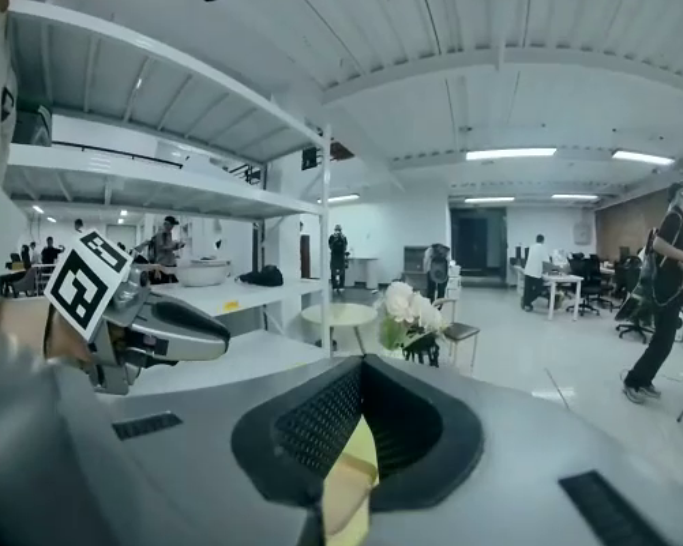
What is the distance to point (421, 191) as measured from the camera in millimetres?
4325

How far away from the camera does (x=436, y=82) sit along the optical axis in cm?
138.6

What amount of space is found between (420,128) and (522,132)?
1481mm

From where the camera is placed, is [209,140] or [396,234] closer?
[209,140]

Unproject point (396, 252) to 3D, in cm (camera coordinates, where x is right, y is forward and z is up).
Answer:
(127.6, 469.0, 47.3)

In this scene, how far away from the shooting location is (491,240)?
4628 mm

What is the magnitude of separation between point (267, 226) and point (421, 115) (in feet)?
7.30

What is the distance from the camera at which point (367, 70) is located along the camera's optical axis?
4.484ft

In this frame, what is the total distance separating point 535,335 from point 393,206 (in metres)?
3.80

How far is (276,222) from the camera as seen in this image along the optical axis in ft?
4.54

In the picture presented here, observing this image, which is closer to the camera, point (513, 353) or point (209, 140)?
point (209, 140)

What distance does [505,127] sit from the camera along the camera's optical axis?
181.4cm

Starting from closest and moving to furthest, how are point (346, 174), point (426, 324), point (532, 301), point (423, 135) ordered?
point (426, 324)
point (423, 135)
point (532, 301)
point (346, 174)

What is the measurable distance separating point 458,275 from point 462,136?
304.5 centimetres

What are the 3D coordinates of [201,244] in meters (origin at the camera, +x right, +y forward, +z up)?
(-3.045, 4.035, 0.567)

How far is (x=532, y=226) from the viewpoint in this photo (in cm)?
407.1

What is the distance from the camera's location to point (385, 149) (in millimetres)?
2943

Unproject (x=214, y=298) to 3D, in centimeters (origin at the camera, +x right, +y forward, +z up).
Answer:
(-45.9, 69.7, -9.9)

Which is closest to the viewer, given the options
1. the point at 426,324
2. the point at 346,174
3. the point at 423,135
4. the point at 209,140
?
the point at 426,324

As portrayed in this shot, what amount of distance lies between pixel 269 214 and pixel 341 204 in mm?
4061

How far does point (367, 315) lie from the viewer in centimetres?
159.3

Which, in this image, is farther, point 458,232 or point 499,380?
point 458,232

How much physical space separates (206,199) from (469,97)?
2.56 m
